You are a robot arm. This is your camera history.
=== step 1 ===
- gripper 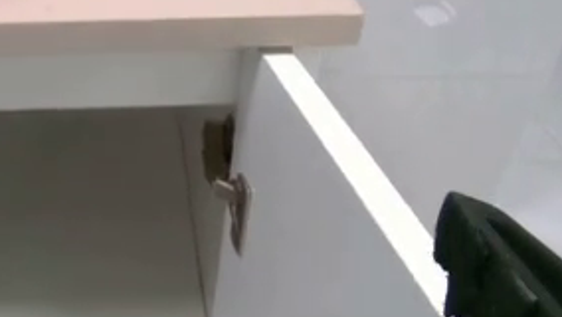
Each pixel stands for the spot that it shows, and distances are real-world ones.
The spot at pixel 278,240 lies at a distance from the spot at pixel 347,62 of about 0.760 m.
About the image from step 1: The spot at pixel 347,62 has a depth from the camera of 1.096 m.
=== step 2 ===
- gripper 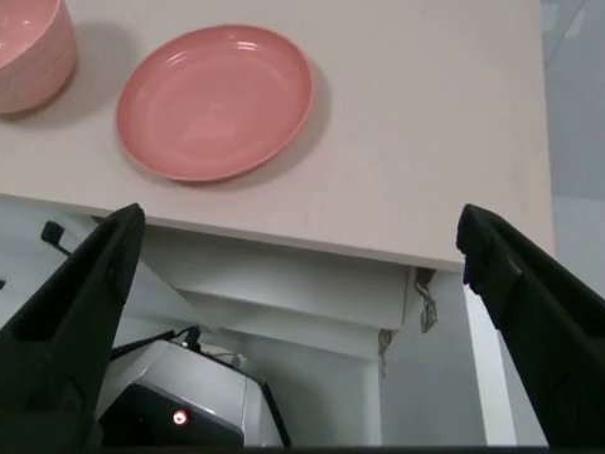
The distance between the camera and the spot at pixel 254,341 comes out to 0.986 m.
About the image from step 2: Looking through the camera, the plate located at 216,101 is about 0.358 m away.
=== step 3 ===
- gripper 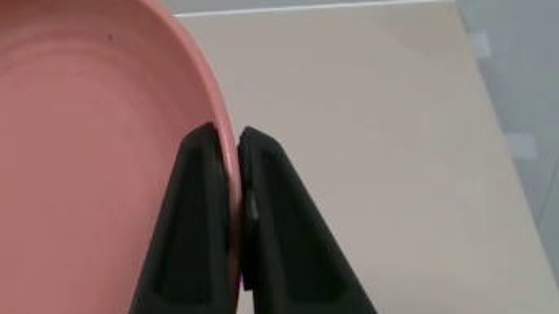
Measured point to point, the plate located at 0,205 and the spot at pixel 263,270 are 0.106 m apart.
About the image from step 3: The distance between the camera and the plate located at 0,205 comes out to 0.154 m.
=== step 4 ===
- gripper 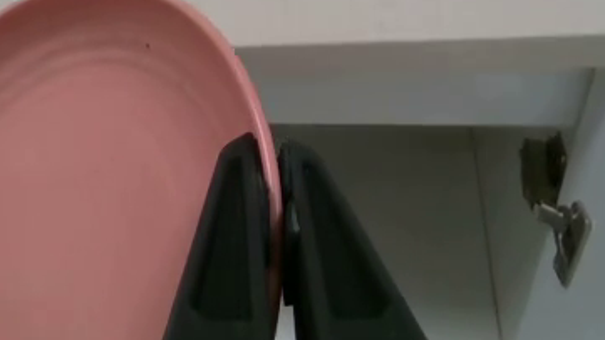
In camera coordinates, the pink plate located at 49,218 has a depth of 0.153 m.
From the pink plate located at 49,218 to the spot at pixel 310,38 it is 0.177 m.
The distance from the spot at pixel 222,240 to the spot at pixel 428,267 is 0.546 m.
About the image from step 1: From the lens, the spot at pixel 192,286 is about 0.638 m away.
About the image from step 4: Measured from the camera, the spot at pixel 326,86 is 0.305 m away.
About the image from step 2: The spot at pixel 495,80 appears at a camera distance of 0.340 m.
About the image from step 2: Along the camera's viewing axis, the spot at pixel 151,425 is 0.785 m out.
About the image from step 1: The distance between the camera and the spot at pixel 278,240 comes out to 0.369 m.
